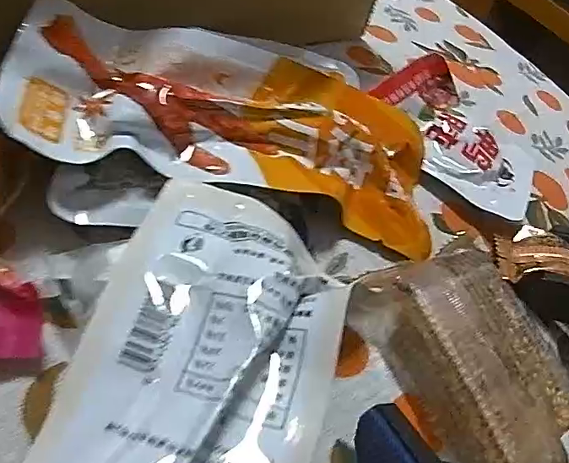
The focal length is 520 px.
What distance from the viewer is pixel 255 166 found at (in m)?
0.169

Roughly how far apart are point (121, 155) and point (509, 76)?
29.3cm

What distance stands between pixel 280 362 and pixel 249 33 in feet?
0.572

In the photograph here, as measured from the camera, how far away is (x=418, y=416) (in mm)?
151

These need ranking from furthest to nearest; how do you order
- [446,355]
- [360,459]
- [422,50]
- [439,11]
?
[439,11], [422,50], [446,355], [360,459]

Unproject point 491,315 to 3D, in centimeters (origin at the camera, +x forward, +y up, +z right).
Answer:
(15.7, -2.5, 6.8)

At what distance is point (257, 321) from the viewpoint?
4.94 inches

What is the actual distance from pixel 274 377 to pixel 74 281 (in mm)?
65

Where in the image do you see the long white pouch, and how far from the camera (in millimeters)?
(158, 461), 104 millimeters

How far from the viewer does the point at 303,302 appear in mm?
139

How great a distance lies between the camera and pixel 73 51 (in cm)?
15.5

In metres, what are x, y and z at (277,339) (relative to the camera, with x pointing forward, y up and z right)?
(0.130, -0.027, -0.001)

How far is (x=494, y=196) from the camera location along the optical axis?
217 mm

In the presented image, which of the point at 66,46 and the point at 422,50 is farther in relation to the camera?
the point at 422,50

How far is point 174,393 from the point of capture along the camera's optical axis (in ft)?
0.377

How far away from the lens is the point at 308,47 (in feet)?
0.909

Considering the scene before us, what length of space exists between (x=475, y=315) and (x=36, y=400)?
13.2 centimetres

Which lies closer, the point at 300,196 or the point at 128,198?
the point at 128,198
